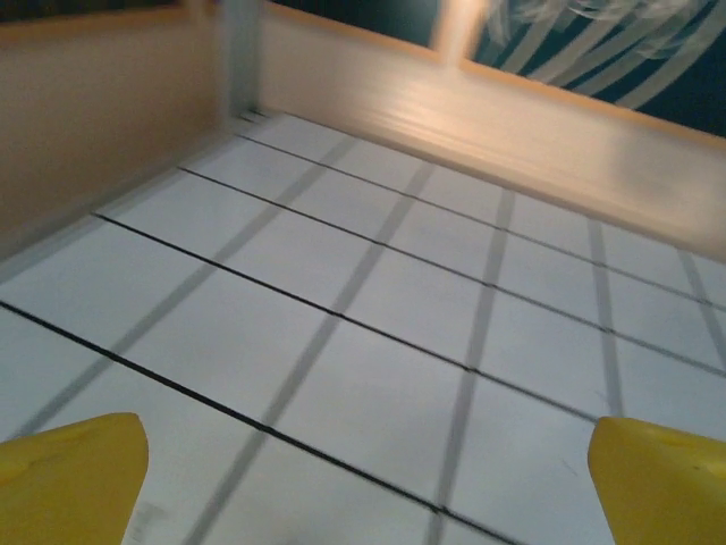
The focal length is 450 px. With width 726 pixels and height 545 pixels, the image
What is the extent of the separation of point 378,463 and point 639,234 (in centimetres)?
44.0

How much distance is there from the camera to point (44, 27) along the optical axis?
0.340 meters

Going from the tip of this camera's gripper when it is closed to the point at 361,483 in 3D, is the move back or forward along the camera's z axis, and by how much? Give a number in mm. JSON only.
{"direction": "forward", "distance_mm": 133}

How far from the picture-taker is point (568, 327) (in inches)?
13.90

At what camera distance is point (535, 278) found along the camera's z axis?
39.8cm

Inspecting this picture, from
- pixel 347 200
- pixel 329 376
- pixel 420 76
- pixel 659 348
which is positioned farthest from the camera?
pixel 420 76

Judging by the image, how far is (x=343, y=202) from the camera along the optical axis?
431 mm

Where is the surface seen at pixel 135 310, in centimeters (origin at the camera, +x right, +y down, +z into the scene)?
(-14.2, 2.2, 28.2)

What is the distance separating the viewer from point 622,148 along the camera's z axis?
49.4cm

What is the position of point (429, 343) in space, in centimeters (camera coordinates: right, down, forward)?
(4.7, 4.7, 31.1)

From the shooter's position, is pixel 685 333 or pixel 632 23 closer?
pixel 685 333

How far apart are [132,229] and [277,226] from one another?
0.112 meters

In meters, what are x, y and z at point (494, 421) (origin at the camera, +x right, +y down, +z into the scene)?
(0.081, 0.089, 0.271)

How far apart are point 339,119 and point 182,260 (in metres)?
0.342

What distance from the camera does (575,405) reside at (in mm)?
293

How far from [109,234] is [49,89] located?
134mm

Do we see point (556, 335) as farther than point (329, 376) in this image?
Yes

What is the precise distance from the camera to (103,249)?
0.319m

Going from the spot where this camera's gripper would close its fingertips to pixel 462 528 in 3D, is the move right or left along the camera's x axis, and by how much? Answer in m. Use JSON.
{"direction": "right", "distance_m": 0.048}

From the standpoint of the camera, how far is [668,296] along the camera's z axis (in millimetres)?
418

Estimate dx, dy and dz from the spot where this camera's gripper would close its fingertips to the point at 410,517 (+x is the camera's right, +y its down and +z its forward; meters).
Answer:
(0.023, 0.084, 0.124)

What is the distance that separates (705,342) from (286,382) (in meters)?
0.352

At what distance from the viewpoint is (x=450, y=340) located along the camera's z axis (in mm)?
317

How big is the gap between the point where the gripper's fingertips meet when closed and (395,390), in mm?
186

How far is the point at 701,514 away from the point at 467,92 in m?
0.524

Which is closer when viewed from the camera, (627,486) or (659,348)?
(627,486)

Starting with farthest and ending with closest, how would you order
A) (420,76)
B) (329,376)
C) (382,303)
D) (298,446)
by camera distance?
(420,76) > (382,303) > (329,376) > (298,446)
